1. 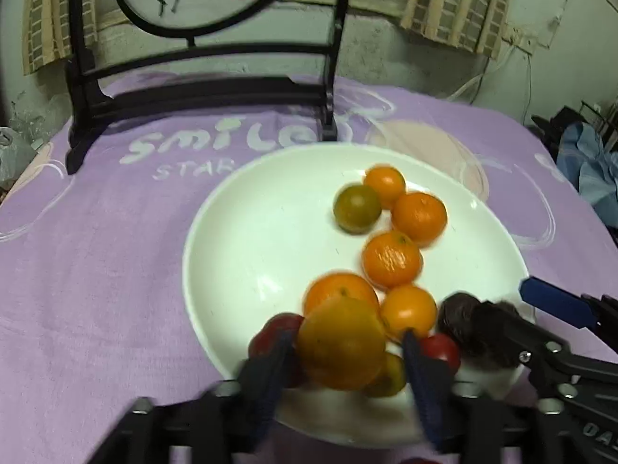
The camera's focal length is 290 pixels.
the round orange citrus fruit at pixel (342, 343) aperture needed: 0.033 m.
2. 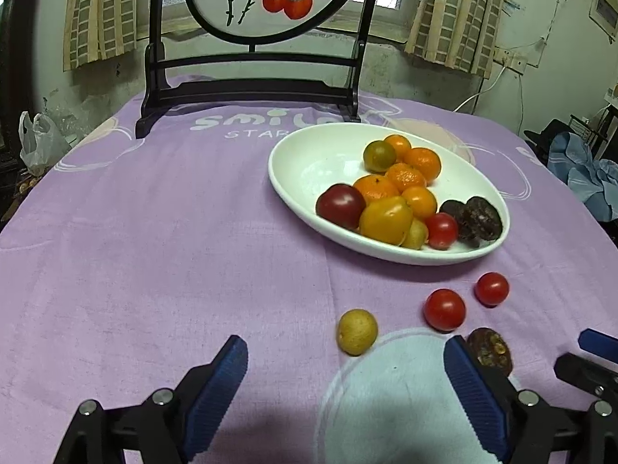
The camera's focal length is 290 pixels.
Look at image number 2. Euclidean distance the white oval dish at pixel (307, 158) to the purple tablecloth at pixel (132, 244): 0.204 m.
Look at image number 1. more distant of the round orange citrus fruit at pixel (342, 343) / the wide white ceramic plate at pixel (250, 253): The wide white ceramic plate.
